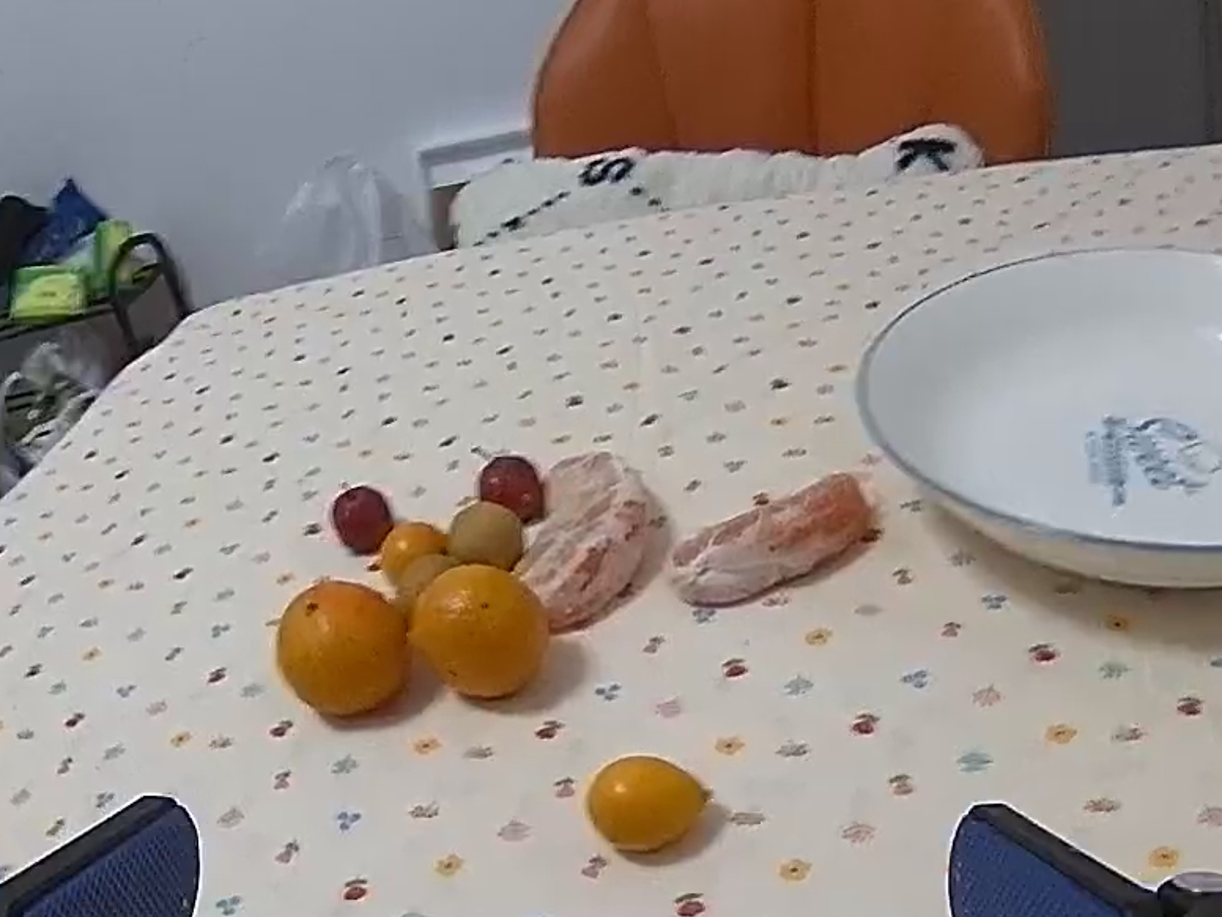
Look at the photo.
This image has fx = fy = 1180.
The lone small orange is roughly 0.027 m across.
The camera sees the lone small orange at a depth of 0.276 m.
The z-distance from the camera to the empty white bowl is 0.376 m.
